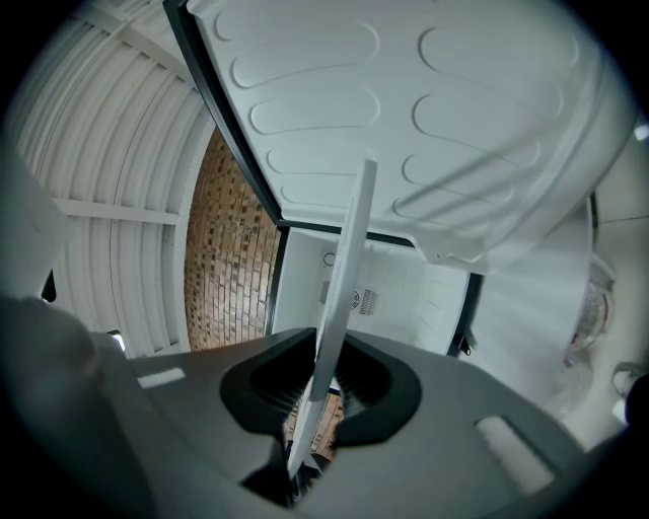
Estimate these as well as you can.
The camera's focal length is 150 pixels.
Pixel (254, 287) is at a depth of 0.841 meters.
Of pixel (214, 334) and pixel (284, 139), the one farther from the camera is pixel (214, 334).
Seen from the camera, pixel (441, 282) lies at a depth of 0.350 meters.
From the camera's viewpoint, the closer of pixel (333, 167) and pixel (204, 279) is pixel (333, 167).
The estimated distance from pixel (441, 282) to pixel (410, 131) is 0.392 meters.
The depth at pixel (410, 131) is 0.099 meters.
